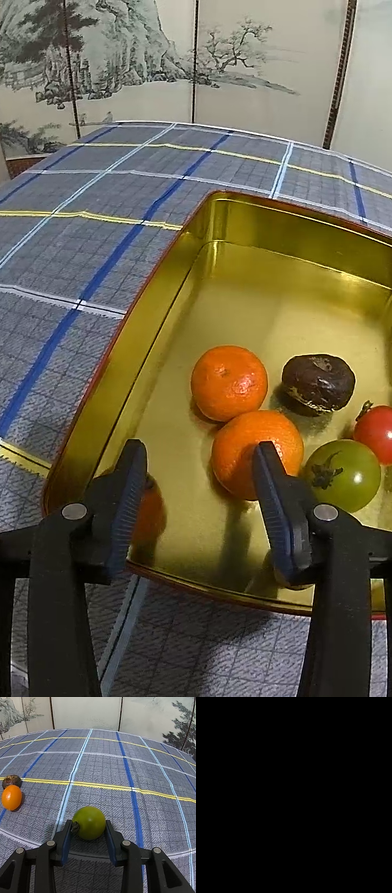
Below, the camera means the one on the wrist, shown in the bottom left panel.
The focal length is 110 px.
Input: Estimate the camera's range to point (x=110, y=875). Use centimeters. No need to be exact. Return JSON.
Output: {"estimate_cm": 9}
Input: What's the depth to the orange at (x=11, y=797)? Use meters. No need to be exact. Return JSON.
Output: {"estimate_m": 0.11}
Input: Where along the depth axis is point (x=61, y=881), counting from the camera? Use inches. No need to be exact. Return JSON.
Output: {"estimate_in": 3}
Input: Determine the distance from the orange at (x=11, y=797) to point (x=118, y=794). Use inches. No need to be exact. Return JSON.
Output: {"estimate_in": 6}
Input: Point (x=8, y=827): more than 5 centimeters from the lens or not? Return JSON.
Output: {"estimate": true}
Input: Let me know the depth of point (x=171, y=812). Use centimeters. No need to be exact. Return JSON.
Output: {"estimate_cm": 15}
